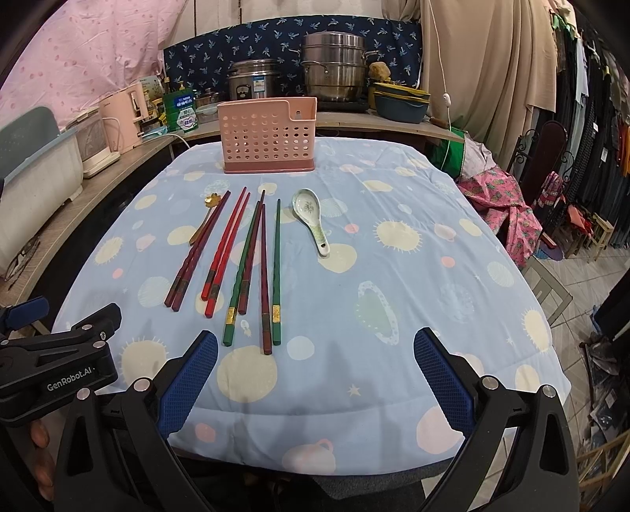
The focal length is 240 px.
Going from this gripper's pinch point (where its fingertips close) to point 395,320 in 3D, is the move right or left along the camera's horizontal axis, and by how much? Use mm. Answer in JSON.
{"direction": "right", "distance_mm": 75}

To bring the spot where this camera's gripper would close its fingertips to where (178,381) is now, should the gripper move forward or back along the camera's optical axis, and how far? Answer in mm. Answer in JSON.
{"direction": "back", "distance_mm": 59}

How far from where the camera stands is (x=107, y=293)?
0.23 metres

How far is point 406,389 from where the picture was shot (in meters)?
0.17

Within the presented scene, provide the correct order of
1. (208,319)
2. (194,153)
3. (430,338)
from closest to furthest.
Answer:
(430,338), (208,319), (194,153)

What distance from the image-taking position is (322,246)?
0.960ft

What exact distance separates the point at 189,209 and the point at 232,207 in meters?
0.08

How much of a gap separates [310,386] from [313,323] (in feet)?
0.20

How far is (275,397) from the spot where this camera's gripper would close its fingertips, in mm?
86

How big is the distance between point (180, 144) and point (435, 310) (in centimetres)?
96.9

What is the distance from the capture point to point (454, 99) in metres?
0.91

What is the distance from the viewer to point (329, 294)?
245mm

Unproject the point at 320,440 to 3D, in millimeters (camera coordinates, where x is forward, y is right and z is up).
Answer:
(146, 3, -130)

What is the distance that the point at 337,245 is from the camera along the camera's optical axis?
29.6 centimetres

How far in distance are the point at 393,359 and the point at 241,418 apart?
13.7 centimetres

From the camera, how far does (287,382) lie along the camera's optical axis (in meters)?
0.18

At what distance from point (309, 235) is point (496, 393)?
0.904 feet

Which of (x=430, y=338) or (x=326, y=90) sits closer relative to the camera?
(x=430, y=338)

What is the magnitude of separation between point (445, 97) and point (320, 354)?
3.481ft

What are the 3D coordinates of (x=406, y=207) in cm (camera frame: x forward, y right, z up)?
(35.9, 14.1, 9.0)

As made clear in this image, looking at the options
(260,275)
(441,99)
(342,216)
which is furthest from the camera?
(441,99)

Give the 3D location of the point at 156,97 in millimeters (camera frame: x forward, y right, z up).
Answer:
(875, -871, 913)

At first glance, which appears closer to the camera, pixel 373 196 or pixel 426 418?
pixel 426 418

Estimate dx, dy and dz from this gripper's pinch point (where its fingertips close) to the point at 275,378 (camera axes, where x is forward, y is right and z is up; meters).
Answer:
(0.053, -0.035, -0.056)

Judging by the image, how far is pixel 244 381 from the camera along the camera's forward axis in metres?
0.18

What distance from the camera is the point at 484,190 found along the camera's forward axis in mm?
787

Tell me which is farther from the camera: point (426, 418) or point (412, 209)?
point (412, 209)
